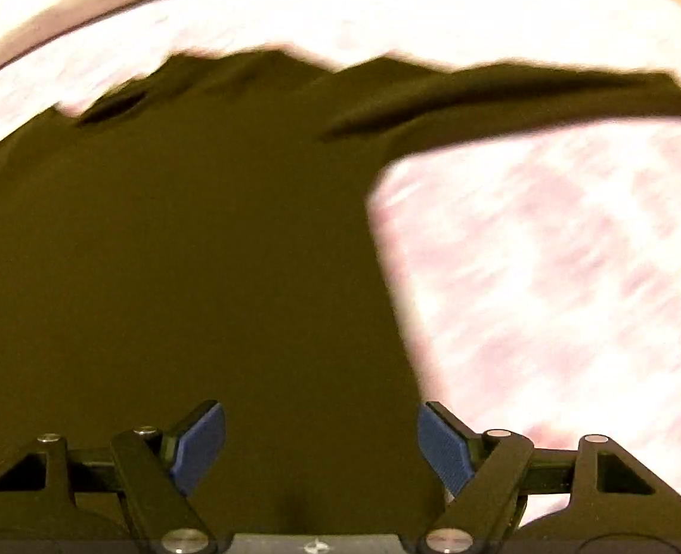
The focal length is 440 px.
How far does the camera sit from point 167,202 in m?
0.306

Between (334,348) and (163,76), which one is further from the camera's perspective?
(163,76)

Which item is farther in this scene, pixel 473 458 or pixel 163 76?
pixel 163 76

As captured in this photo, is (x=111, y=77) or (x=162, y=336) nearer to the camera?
(x=162, y=336)

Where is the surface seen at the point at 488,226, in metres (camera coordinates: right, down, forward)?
(0.093, -0.033, 0.269)

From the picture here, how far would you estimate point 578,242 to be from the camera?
0.255 meters

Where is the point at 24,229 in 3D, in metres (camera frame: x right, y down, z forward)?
(-0.281, -0.050, 0.322)

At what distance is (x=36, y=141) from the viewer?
14.62 inches

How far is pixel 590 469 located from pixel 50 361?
12.40 inches

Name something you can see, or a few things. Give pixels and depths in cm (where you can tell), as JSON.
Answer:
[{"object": "pink bedspread", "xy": [590, 287]}, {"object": "dark long-sleeved shirt", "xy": [156, 276], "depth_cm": 27.8}]

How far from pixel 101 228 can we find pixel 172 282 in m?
0.089

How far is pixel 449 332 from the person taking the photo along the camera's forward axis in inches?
9.42

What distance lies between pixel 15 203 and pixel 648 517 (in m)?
0.480

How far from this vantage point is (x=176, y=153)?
1.079 feet

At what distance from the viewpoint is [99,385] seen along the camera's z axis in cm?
24.7

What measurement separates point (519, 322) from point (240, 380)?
161 millimetres

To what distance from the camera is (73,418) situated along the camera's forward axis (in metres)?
0.238

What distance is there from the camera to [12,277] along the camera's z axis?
299 millimetres
